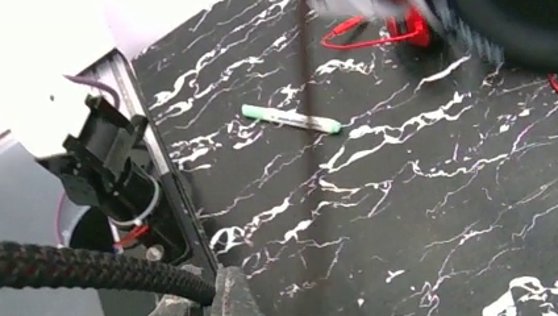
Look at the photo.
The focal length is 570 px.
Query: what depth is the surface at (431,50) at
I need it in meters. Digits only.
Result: 0.599
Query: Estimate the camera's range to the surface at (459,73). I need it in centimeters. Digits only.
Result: 56.8
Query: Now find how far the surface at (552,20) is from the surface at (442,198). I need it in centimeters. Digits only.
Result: 38.6
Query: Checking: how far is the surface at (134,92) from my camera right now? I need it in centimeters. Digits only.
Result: 76.7
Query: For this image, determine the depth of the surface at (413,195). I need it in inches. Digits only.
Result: 19.9
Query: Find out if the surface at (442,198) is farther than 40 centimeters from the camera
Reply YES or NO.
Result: YES.
